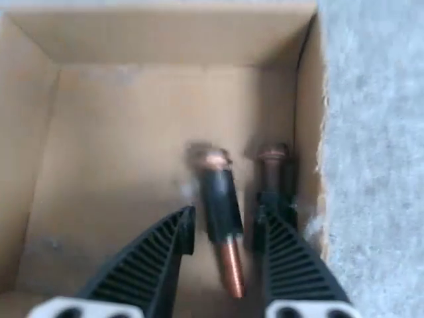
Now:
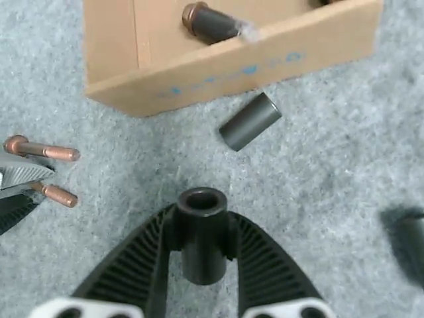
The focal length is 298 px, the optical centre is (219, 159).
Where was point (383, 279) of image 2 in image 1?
out of view
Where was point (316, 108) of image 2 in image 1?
out of view
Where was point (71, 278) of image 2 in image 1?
out of view
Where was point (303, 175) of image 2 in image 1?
out of view
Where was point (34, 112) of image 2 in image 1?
out of view
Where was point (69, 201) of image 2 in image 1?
out of view
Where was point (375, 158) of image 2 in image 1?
out of view
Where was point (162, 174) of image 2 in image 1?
out of view
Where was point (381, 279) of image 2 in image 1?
out of view
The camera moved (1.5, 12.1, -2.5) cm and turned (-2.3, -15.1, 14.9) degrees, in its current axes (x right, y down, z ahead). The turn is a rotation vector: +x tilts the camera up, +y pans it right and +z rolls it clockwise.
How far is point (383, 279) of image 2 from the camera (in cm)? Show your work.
Same point in image 1: out of view, so can't triangulate
Depth by eye ≈ 14.6 cm
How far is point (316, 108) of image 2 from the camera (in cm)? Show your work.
Same point in image 1: out of view, so can't triangulate
Depth by eye ≈ 16.9 cm
